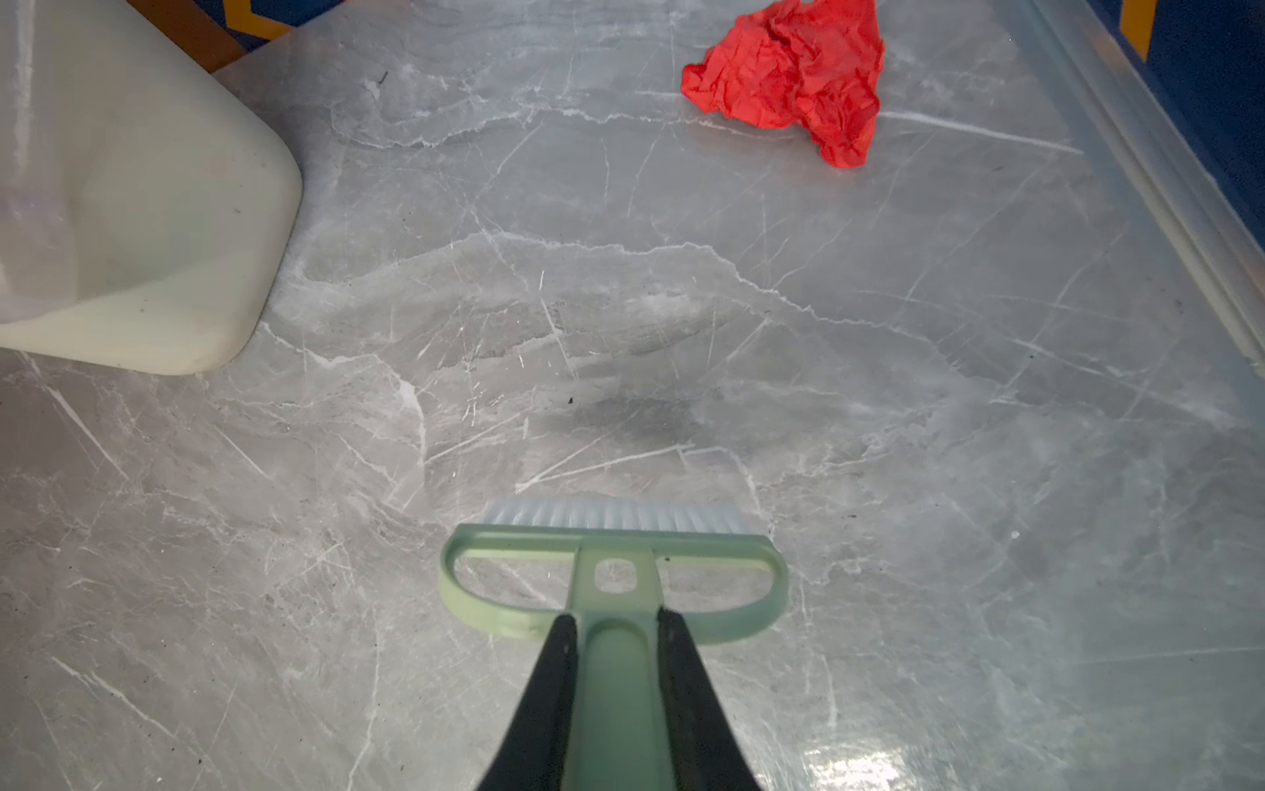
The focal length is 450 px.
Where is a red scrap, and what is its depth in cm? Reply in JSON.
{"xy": [792, 67], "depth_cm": 23.5}
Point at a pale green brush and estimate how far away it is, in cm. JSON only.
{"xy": [617, 720], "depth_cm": 6.6}
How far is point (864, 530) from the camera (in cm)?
20.1
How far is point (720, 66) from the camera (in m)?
0.24
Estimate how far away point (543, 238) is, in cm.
27.5
